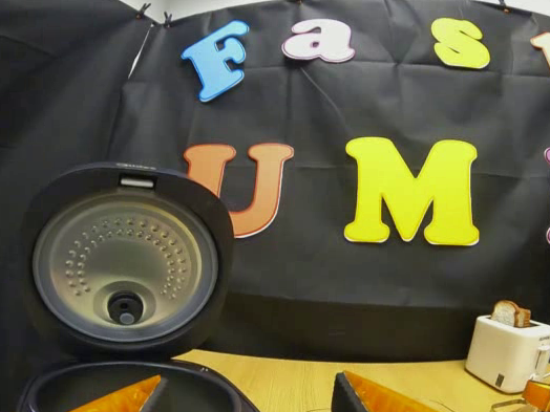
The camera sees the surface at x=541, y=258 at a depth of 60.0 centimeters.
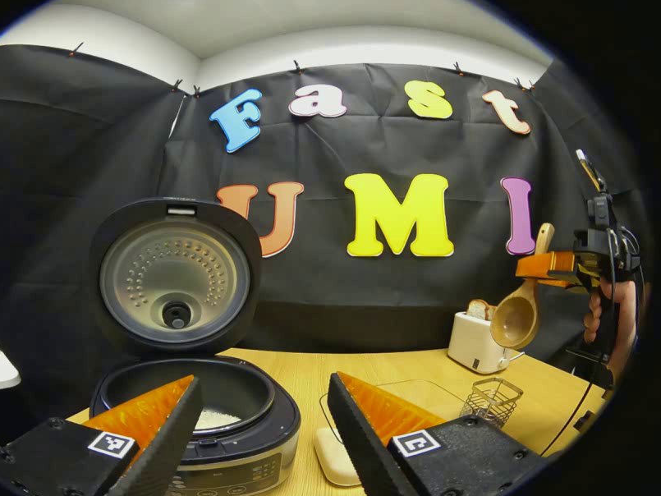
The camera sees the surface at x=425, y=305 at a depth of 70.9 centimeters.
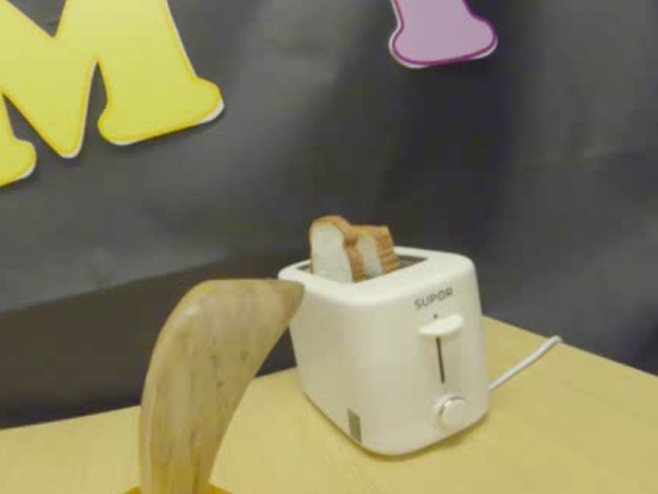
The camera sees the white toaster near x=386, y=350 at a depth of 37.9 centimeters.
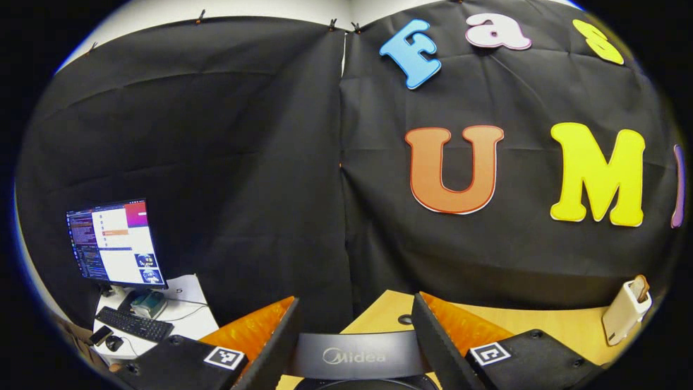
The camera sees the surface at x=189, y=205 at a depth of 63.8 centimeters.
